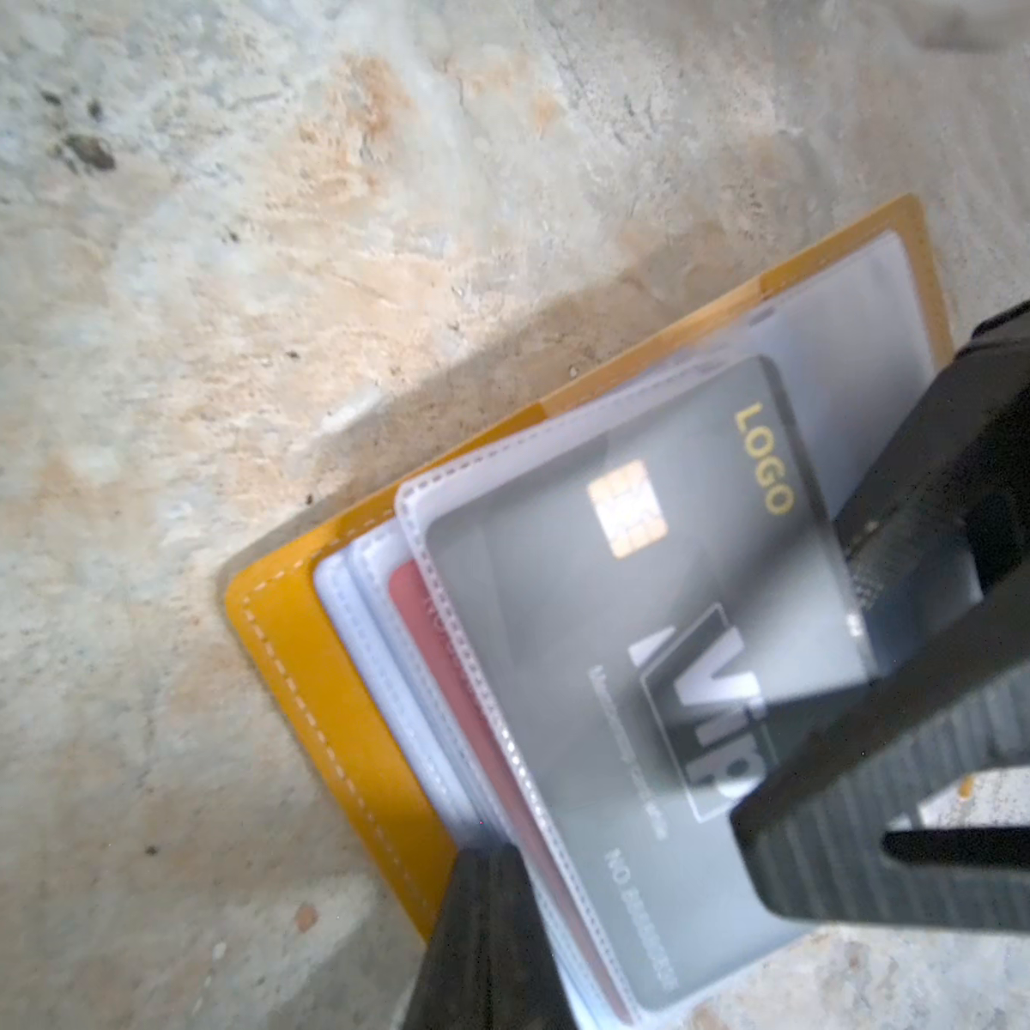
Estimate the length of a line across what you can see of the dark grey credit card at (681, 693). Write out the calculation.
Physical size ≈ 5.2 cm
Edge pixels: (527, 765), (849, 616)
Apparent size = √((849 - 527)² + (765 - 616)²) = 355 px
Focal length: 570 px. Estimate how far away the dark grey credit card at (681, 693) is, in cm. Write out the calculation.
Distance from the camera = focal length × physical size / apparent size = 570 × 5.2 / 355 = 8.3 cm
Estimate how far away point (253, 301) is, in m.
0.09
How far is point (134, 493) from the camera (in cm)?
8.2
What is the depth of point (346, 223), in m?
0.10
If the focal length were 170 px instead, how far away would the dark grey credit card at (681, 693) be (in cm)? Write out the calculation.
Distance from the camera = focal length × physical size / apparent size = 170 × 5.2 / 355 = 2.5 cm
